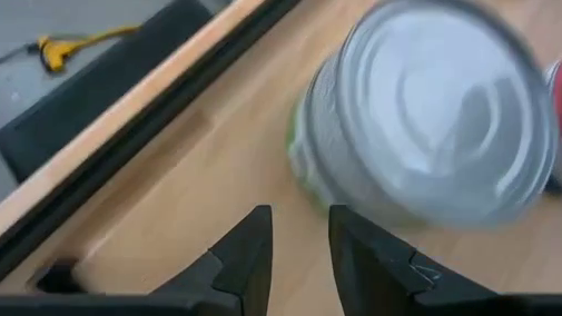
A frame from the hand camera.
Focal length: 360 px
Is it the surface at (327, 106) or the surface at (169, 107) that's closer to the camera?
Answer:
The surface at (327, 106).
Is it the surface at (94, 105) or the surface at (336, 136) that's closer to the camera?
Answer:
The surface at (336, 136).
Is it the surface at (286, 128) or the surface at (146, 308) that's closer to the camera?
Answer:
The surface at (146, 308).
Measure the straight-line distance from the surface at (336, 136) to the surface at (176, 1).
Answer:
It comes to 26.9 inches.
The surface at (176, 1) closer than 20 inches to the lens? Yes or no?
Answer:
no
